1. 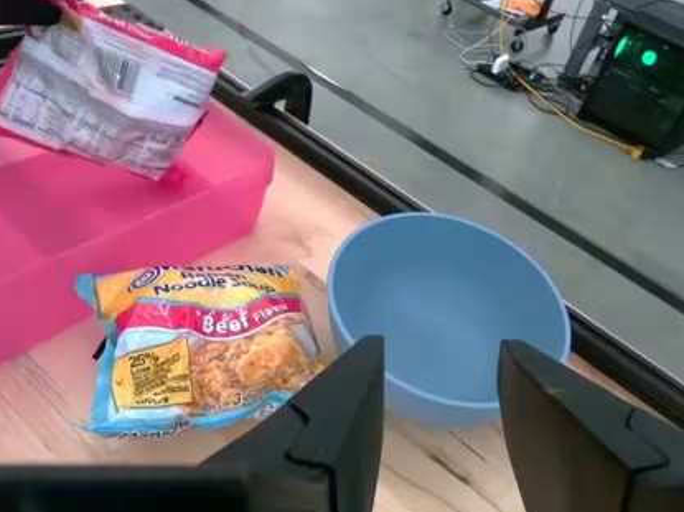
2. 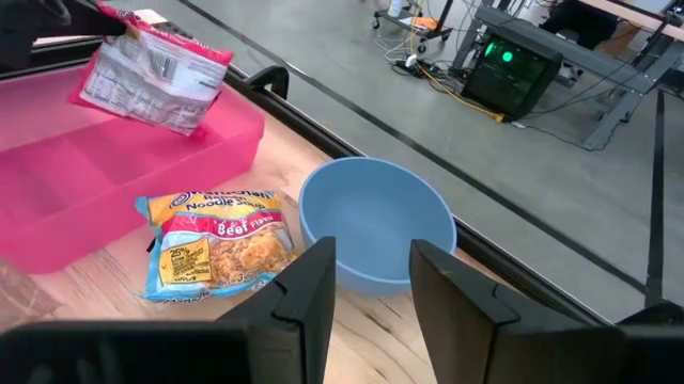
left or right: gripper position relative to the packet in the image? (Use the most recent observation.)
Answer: Right
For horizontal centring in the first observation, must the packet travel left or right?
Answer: Right
